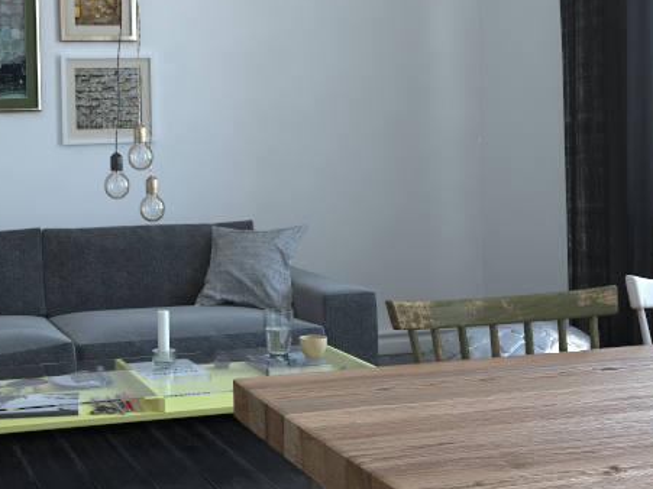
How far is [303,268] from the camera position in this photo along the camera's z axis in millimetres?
6135

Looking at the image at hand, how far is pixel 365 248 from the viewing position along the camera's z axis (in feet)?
20.5

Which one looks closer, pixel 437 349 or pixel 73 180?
pixel 437 349

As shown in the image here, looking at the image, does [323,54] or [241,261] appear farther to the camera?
[323,54]

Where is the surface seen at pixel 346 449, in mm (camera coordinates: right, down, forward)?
(25, 265, 1688)

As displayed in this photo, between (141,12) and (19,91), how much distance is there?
2.20ft

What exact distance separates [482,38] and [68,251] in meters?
2.35

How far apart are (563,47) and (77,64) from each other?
2.13 m

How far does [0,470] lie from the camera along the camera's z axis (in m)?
4.25

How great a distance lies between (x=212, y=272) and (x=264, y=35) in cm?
125

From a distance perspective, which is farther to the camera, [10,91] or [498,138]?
[498,138]

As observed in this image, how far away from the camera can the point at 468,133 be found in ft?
21.0

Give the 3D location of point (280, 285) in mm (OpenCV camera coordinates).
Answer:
(-193, 168, 5283)

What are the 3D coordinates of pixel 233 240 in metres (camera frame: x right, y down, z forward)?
(-0.40, -0.02, 5.42)

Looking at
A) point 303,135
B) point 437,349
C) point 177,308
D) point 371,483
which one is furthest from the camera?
point 303,135

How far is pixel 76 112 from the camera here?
568 cm

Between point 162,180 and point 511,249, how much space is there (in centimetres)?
170

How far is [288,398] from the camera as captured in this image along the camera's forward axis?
1.98 meters

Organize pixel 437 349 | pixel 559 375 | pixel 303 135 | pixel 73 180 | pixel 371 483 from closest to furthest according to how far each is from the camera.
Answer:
pixel 371 483, pixel 559 375, pixel 437 349, pixel 73 180, pixel 303 135

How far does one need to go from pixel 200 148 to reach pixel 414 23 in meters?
1.25

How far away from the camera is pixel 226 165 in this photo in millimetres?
5958

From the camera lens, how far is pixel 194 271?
18.0 ft

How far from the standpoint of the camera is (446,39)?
6.31 m
